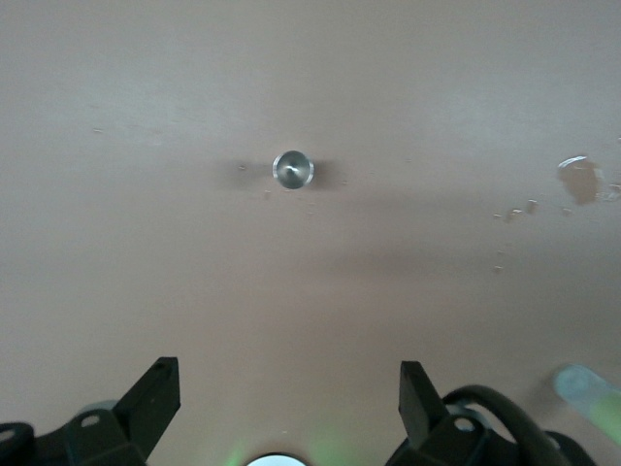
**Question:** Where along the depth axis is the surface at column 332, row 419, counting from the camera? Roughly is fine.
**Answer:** 27 inches.

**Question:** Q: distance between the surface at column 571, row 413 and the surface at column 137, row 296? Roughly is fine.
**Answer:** 32 inches.

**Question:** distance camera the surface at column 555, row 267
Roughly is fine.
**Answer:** 26 inches.

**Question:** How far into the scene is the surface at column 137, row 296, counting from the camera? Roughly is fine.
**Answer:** 24 inches.

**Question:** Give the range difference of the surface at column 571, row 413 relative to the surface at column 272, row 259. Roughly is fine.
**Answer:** 4 inches.

